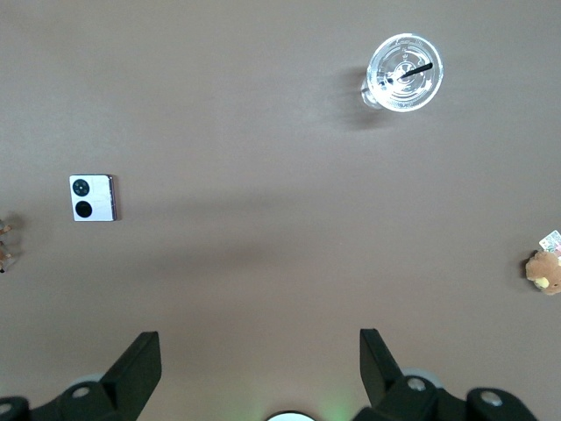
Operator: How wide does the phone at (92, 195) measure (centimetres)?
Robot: Approximately 7.9 centimetres.
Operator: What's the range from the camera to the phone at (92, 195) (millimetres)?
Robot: Approximately 611 millimetres.
